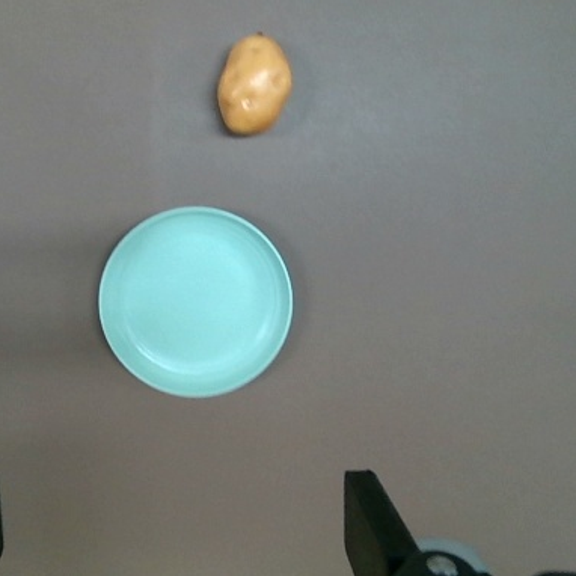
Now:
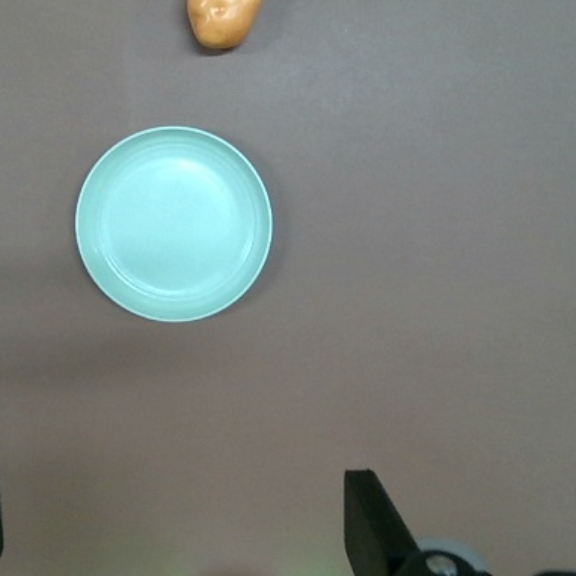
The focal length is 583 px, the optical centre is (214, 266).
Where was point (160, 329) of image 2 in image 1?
[177, 399]
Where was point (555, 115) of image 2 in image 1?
[567, 204]
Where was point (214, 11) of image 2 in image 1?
[245, 102]
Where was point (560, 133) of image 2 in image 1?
[571, 222]
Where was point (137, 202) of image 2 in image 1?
[160, 277]
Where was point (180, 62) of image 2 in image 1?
[207, 144]
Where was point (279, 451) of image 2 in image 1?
[289, 519]
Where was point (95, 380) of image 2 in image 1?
[111, 446]
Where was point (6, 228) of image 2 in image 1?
[29, 297]
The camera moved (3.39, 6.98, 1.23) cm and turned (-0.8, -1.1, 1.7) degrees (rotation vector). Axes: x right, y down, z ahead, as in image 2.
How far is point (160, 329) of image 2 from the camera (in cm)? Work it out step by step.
Same point in image 1: (177, 399)
Lens distortion: small
Corrected for the turn = (177, 399) rotated by (0.8, 1.1, -1.7) degrees = (192, 391)
Disparity in y = 391 - 329 = 62 px
Pixels from centre = 391 - 266 = 125 px
Depth = (focal length · move down - pixels from centre · move ahead) / disparity = (583 · 6.98 - 125 · 1.23) / 62 = (4069.34 - 153.75) / 62 = 3915.59 / 62 = 63.2 cm
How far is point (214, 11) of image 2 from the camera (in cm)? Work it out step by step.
Same point in image 1: (245, 102)
Lens distortion: small
Corrected for the turn = (245, 102) rotated by (0.8, 1.1, -1.7) degrees = (251, 92)
Disparity in y = 92 - 11 = 81 px
Pixels from centre = 92 - 266 = -174 px
Depth = (focal length · move down - pixels from centre · move ahead) / disparity = (583 · 6.98 - (-174) · 1.23) / 81 = (4069.34 - (-214.02)) / 81 = 4283.36 / 81 = 52.9 cm
